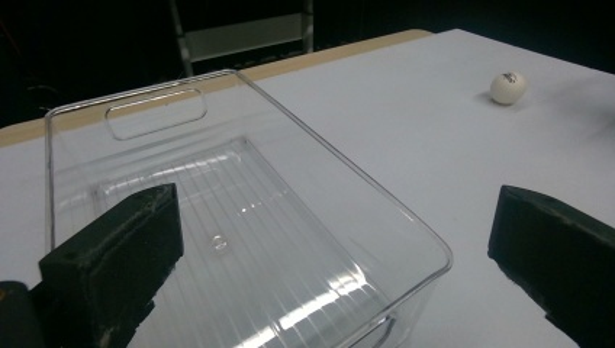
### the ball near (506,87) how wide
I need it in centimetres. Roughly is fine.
It's about 4 cm across.

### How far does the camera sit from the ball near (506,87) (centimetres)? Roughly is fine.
Its depth is about 39 cm.

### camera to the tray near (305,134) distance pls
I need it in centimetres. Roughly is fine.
Depth: 23 cm.

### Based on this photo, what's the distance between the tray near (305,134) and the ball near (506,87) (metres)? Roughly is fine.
Somewhere around 0.31 m.

